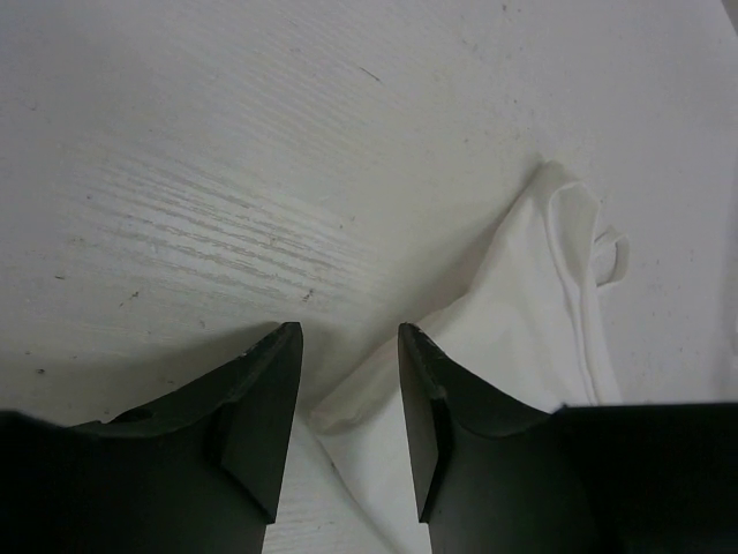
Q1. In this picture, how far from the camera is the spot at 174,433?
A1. It's roughly 2.4 inches from the lens.

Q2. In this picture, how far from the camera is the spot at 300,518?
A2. It's roughly 6.2 inches from the lens.

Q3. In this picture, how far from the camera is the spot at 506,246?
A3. It's roughly 8.9 inches from the lens.

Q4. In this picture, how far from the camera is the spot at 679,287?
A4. It's roughly 14.8 inches from the lens.

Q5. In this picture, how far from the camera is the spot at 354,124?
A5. It's roughly 6.5 inches from the lens.

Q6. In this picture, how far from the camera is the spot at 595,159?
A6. It's roughly 11.0 inches from the lens.

